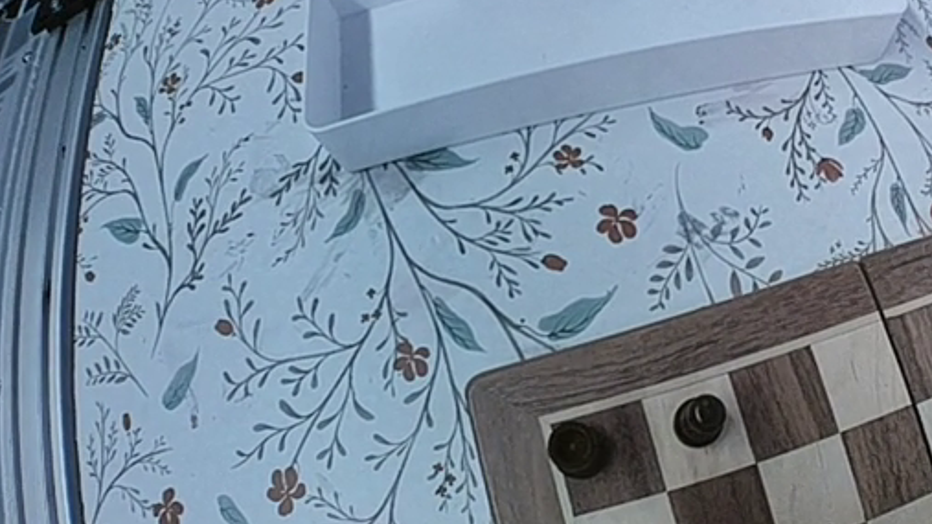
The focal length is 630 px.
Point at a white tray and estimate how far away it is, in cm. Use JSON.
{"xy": [567, 10], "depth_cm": 28.3}
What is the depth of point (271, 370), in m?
0.24
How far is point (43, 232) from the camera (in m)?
0.29
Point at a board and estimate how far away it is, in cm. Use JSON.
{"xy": [894, 502], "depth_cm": 17.0}
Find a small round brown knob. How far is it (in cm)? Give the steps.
Pixel: (576, 445)
Edge pixels: (571, 477), (582, 423)
Size in pixels = √((582 - 571)² + (477 - 423)²) = 55 px
True size ≈ 1.6 cm
Distance from the camera = focal length · true size / size in pixels = 630 · 1.6 / 55 = 18.3 cm
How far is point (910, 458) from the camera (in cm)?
17.4
